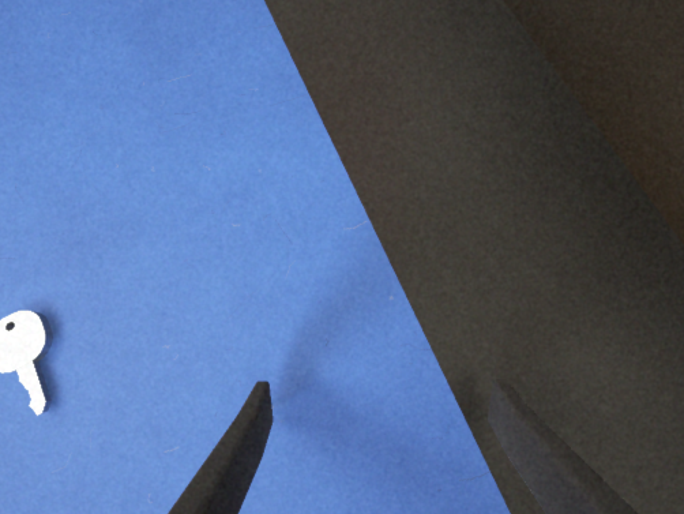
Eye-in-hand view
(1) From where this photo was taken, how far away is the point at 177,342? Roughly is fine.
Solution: about 135 millimetres
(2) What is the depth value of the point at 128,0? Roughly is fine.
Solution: about 188 millimetres
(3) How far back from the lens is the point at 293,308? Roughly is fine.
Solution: about 138 millimetres
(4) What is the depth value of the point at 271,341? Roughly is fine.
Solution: about 135 millimetres
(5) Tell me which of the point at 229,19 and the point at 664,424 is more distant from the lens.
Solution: the point at 229,19
